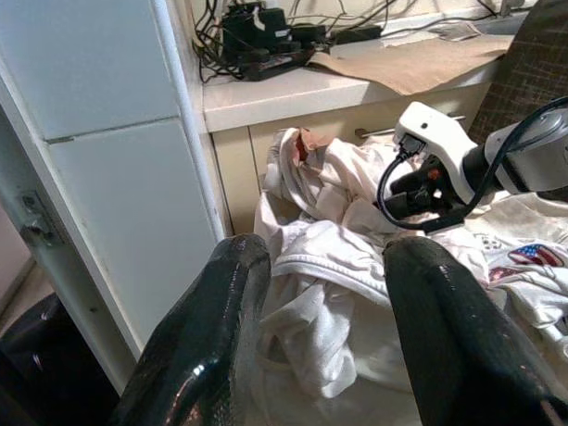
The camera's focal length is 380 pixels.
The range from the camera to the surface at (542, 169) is 25.7 cm.
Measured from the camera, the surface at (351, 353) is 26.7 cm away.
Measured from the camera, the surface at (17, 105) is 22.5 cm away.
